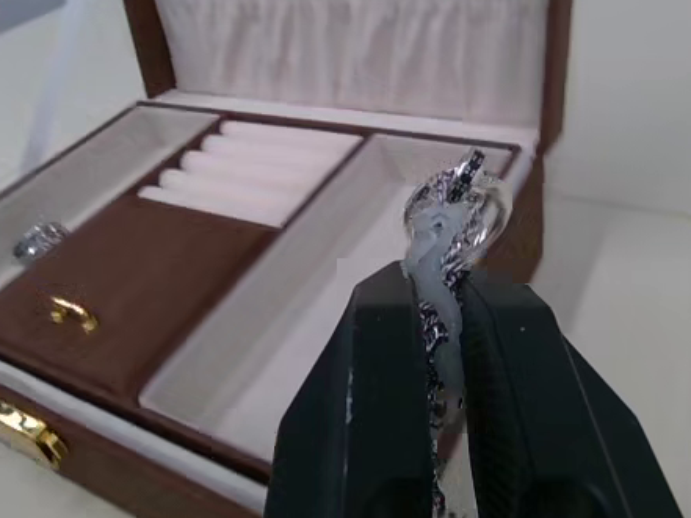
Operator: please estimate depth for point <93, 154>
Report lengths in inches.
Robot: Around 12 inches.
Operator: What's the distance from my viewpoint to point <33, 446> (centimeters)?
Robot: Estimated at 19 centimeters.
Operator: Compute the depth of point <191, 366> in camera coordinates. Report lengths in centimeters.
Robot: Roughly 18 centimeters.
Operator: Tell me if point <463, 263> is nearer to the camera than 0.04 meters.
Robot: No.
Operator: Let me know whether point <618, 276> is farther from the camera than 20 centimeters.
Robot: Yes.
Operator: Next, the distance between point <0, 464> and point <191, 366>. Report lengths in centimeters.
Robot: roughly 11 centimeters
